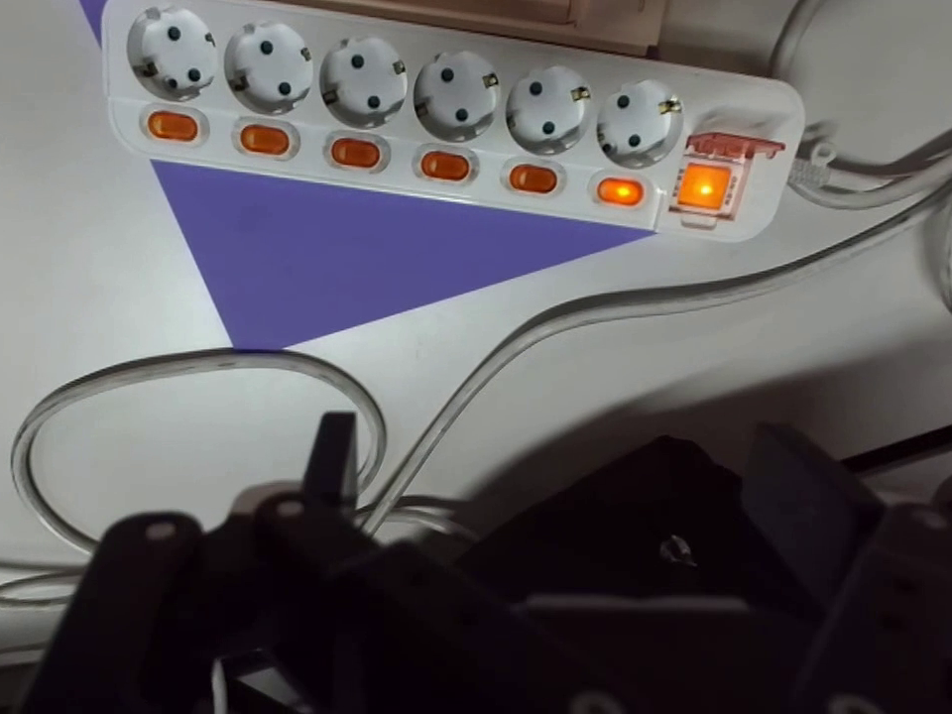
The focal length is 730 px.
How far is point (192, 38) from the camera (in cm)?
33.3
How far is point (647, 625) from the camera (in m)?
0.09
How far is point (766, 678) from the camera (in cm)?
8.4
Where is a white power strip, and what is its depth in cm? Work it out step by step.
Location: (281, 90)
Endpoints: (104, 64), (791, 164)
Apparent size = sqrt((791 - 104)^2 + (164 - 64)^2) = 694 px
Physical size ≈ 32.1 cm
Distance from the camera = focal length * physical size / apparent size = 730 * 32.1 / 694 = 33.8 cm
